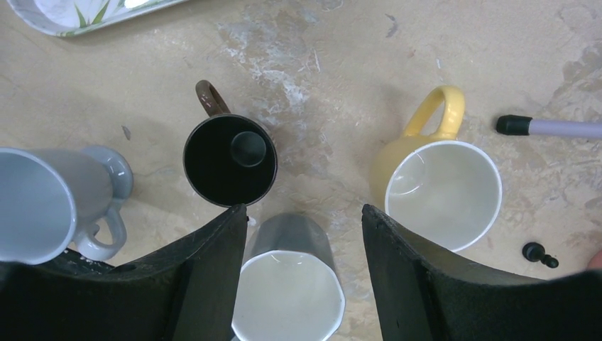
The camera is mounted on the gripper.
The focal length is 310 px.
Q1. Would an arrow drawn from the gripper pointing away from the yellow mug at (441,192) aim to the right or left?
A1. left

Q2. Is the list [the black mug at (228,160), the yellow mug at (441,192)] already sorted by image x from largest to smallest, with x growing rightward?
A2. no

